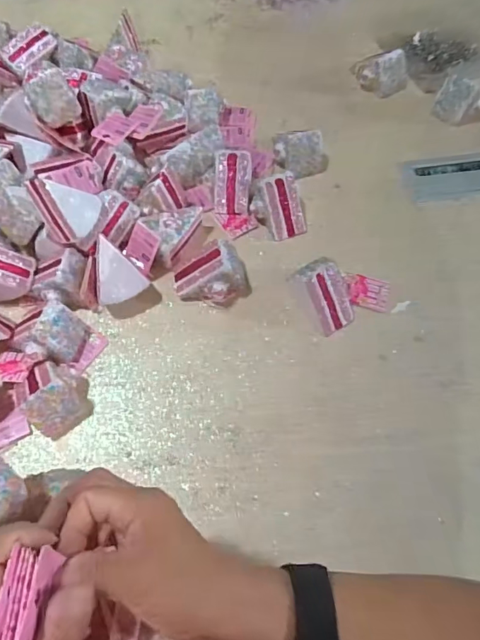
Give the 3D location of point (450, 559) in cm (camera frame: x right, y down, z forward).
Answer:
(23.3, 26.4, 56.1)

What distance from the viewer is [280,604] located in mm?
284

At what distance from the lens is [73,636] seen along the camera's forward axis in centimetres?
25.0

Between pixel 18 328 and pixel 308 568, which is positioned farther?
pixel 18 328

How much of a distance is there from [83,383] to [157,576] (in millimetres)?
359

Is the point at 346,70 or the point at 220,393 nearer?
the point at 220,393

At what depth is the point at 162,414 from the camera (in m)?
0.581

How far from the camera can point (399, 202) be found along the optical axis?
74.2 centimetres

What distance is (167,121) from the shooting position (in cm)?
72.0

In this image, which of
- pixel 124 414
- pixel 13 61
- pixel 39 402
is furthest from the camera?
pixel 13 61

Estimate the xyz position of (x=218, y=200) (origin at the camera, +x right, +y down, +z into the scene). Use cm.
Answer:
(-3.3, -18.3, 69.5)

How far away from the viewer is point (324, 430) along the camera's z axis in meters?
0.592

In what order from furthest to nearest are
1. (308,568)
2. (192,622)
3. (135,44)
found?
1. (135,44)
2. (308,568)
3. (192,622)

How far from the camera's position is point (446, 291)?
670 millimetres

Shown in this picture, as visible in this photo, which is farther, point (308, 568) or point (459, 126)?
point (459, 126)

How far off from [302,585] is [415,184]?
26.00 inches

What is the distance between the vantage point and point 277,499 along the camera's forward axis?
0.548 metres

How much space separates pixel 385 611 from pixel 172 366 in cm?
36.8

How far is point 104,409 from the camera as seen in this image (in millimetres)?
577

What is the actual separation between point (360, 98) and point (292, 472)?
699 millimetres

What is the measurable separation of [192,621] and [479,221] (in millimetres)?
692

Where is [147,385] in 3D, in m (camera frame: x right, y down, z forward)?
(-0.118, 0.081, 0.593)

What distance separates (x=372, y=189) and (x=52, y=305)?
1.754 feet
